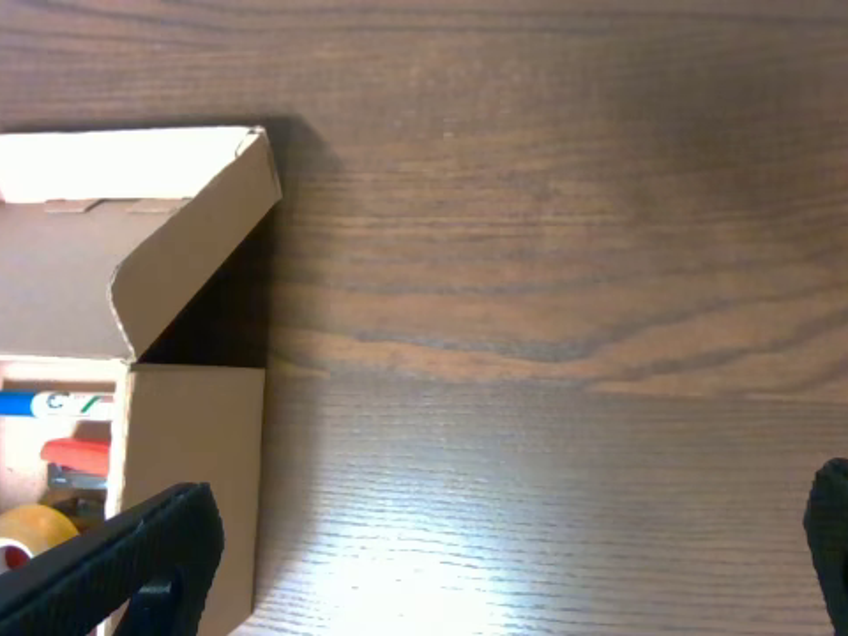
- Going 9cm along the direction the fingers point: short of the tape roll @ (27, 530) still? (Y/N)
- Y
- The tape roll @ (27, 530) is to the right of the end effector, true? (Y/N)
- N
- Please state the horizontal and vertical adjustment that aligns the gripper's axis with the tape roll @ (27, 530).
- left: 24.0cm, down: 14.9cm
